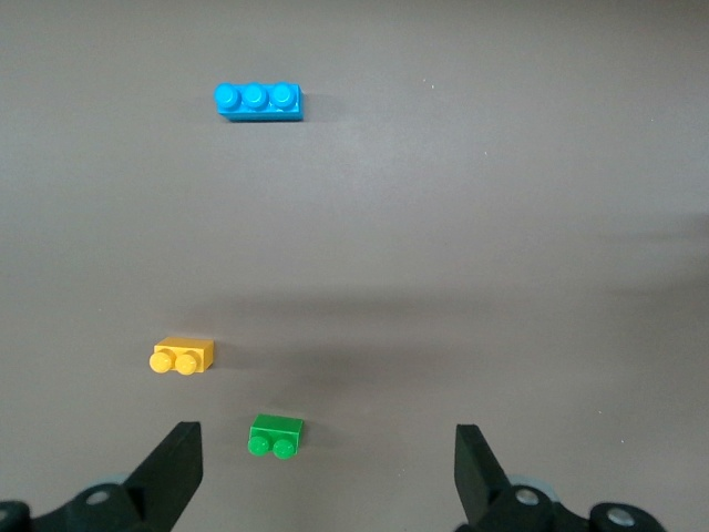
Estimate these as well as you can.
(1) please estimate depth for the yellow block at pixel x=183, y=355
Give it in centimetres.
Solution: 52.5 centimetres
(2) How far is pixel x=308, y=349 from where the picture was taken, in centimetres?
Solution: 57.0 centimetres
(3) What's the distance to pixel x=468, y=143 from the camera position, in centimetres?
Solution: 53.2 centimetres
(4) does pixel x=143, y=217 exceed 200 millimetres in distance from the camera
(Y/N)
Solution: Y
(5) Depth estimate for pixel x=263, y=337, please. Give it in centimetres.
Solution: 56.8 centimetres
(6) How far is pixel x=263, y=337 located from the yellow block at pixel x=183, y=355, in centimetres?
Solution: 10.0 centimetres
